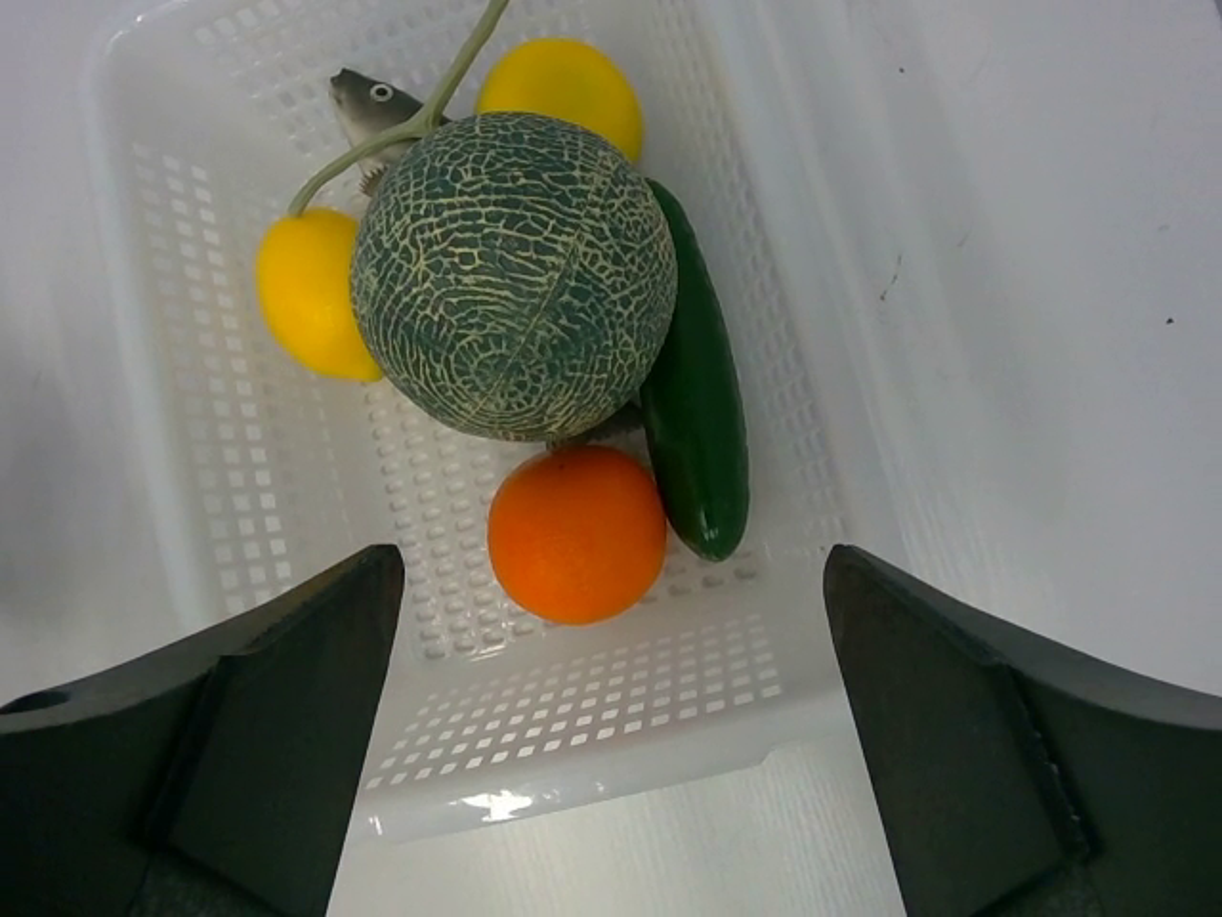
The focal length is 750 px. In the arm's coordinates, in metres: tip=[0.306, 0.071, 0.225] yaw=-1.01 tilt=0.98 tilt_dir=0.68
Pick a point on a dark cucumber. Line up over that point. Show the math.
Dark cucumber: at (695, 440)
Going straight down, the gripper lands at: (687, 549)
Error right in the picture: about 0.005 m
Error up in the picture: about 0.044 m
Picture right, in the arm's axes = (cos(yaw), sin(yaw)) = (cos(-1.01), sin(-1.01)) = (0.532, -0.847)
Picture up, in the arm's axes = (-sin(yaw), cos(yaw)) = (0.847, 0.532)
Move = error right * picture right + error up * picture up = 0.005 * (0.532, -0.847) + 0.044 * (0.847, 0.532) = (0.040, 0.019) m
Goal = tip + move = (0.306, 0.071) + (0.040, 0.019) = (0.346, 0.090) m
Length of the move = sqrt(0.040^2 + 0.019^2) = 0.044 m
Lined up before the move (within 0.02 m)? 0.044 >= 0.02, so no
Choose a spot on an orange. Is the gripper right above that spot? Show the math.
Orange: at (577, 532)
Going straight down, the gripper lands at: (687, 549)
Error right in the picture: about -0.039 m
Error up in the picture: about 0.007 m
Picture right, in the arm's axes = (cos(yaw), sin(yaw)) = (cos(-1.01), sin(-1.01)) = (0.532, -0.847)
Picture up, in the arm's axes = (-sin(yaw), cos(yaw)) = (0.847, 0.532)
Move = error right * picture right + error up * picture up = -0.039 * (0.532, -0.847) + 0.007 * (0.847, 0.532) = (-0.015, 0.037) m
Goal = tip + move = (0.306, 0.071) + (-0.015, 0.037) = (0.291, 0.108) m
Length of the move = sqrt((-0.015)^2 + 0.037^2) = 0.040 m
Lined up (within 0.02 m)? 0.040 >= 0.02, so no
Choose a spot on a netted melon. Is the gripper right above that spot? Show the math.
Netted melon: at (512, 276)
Going straight down, the gripper lands at: (687, 549)
Error right in the picture: about -0.044 m
Error up in the picture: about 0.086 m
Picture right, in the arm's axes = (cos(yaw), sin(yaw)) = (cos(-1.01), sin(-1.01)) = (0.532, -0.847)
Picture up, in the arm's axes = (-sin(yaw), cos(yaw)) = (0.847, 0.532)
Move = error right * picture right + error up * picture up = -0.044 * (0.532, -0.847) + 0.086 * (0.847, 0.532) = (0.049, 0.083) m
Goal = tip + move = (0.306, 0.071) + (0.049, 0.083) = (0.355, 0.154) m
Length of the move = sqrt(0.049^2 + 0.083^2) = 0.096 m
Lined up (within 0.02 m)? 0.096 >= 0.02, so no
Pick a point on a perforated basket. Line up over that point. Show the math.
Perforated basket: at (172, 381)
Going straight down, the gripper lands at: (687, 549)
Error right in the picture: about -0.201 m
Error up in the picture: about 0.068 m
Picture right, in the arm's axes = (cos(yaw), sin(yaw)) = (cos(-1.01), sin(-1.01)) = (0.532, -0.847)
Picture up, in the arm's axes = (-sin(yaw), cos(yaw)) = (0.847, 0.532)
Move = error right * picture right + error up * picture up = -0.201 * (0.532, -0.847) + 0.068 * (0.847, 0.532) = (-0.049, 0.206) m
Goal = tip + move = (0.306, 0.071) + (-0.049, 0.206) = (0.257, 0.277) m
Length of the move = sqrt((-0.049)^2 + 0.206^2) = 0.212 m
Lined up before the move (within 0.02 m)? 0.212 >= 0.02, so no
